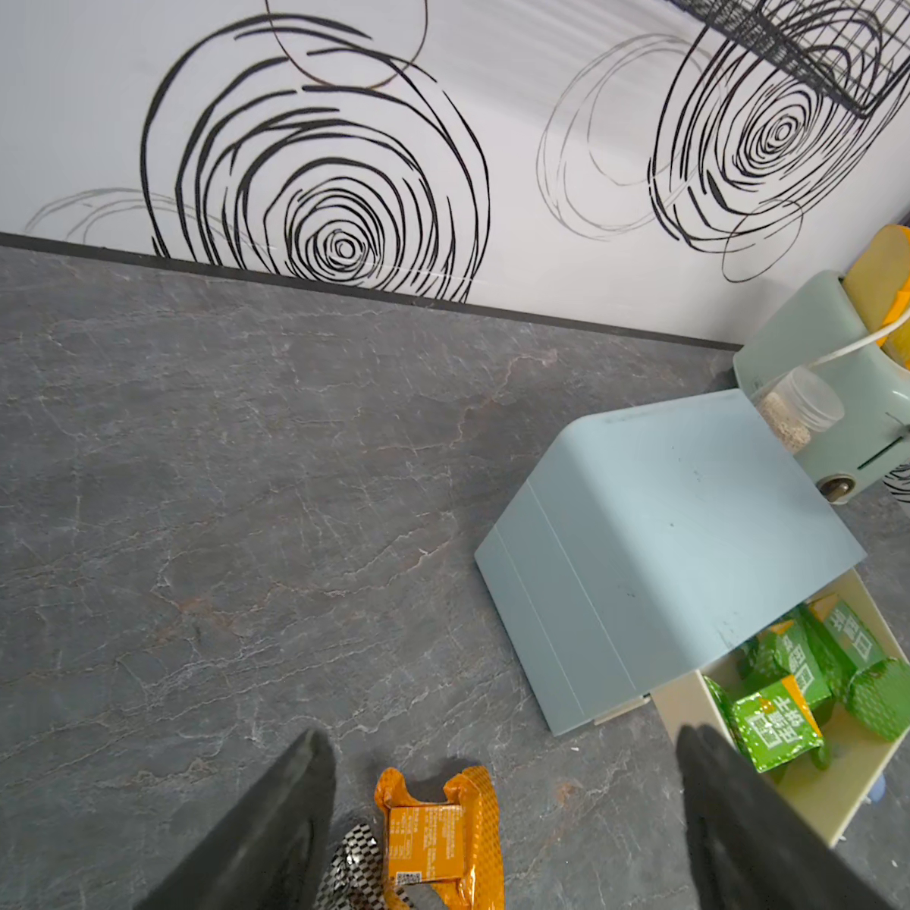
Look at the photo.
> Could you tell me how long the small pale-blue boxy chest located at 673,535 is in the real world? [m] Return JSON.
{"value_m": 0.221}
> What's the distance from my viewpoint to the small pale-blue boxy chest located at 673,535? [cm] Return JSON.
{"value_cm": 25.8}
